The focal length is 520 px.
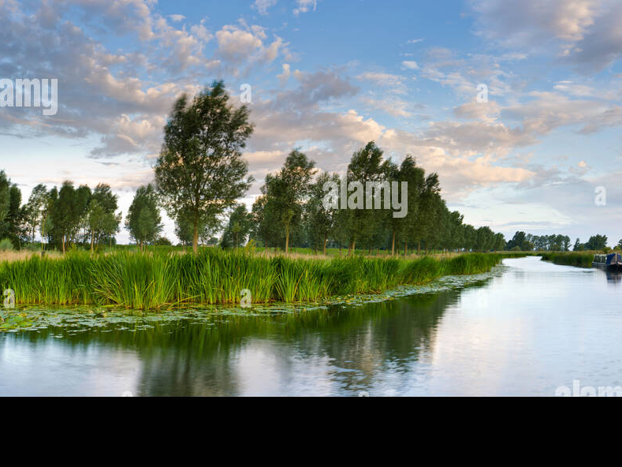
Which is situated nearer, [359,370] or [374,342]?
[359,370]

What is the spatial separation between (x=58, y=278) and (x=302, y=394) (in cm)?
1406

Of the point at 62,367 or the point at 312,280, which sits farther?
the point at 312,280

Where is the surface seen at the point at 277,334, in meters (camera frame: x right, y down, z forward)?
(-0.90, 2.81, 14.55)

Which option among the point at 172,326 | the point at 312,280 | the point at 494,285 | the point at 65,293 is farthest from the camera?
the point at 494,285

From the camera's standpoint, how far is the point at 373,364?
11021mm

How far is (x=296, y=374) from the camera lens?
10109 mm

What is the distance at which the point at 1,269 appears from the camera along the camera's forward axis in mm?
21674

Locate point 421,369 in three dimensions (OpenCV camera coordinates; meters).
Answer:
(2.30, 2.82, 10.57)

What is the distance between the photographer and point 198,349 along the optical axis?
12.5 meters

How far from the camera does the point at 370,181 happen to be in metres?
50.9

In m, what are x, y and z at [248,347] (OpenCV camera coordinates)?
(-1.47, 2.75, 12.75)

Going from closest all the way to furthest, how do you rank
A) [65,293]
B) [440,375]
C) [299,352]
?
[440,375], [299,352], [65,293]

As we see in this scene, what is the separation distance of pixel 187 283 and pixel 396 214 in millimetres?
38159

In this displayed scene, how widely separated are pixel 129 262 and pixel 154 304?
173 centimetres

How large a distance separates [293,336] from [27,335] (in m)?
6.86

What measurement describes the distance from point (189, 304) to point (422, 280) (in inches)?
846

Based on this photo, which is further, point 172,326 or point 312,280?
point 312,280

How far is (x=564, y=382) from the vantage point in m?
9.64

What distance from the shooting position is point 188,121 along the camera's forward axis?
41.9m

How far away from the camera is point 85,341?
13472 mm
